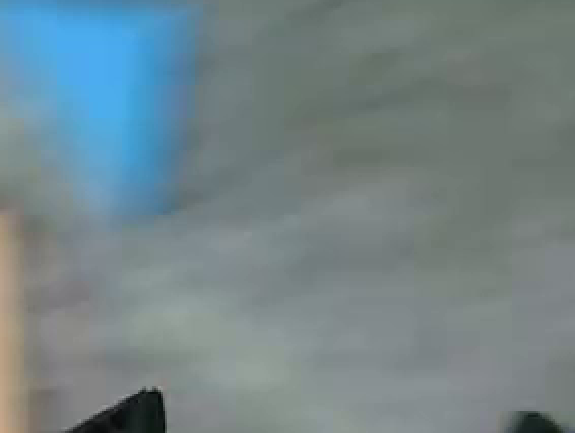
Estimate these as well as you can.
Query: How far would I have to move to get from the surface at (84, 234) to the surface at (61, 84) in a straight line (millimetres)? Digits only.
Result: 27
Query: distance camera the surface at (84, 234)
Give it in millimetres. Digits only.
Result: 165
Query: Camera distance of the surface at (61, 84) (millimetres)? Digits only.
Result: 155
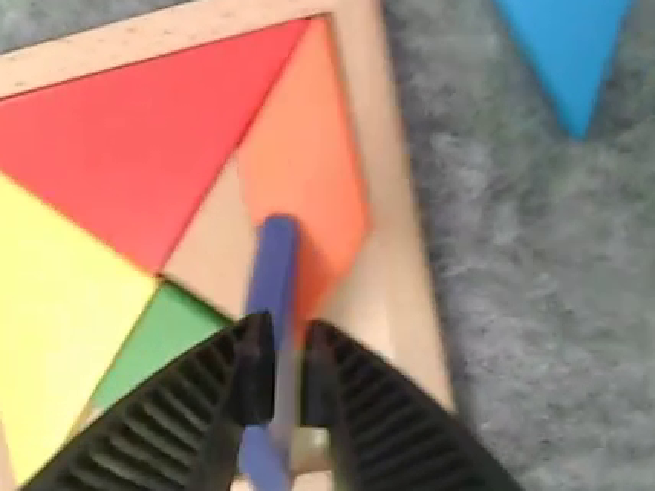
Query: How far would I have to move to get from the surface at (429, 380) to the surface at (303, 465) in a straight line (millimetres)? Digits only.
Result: 38
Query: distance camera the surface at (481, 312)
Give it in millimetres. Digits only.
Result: 164
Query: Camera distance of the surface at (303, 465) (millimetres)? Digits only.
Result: 169
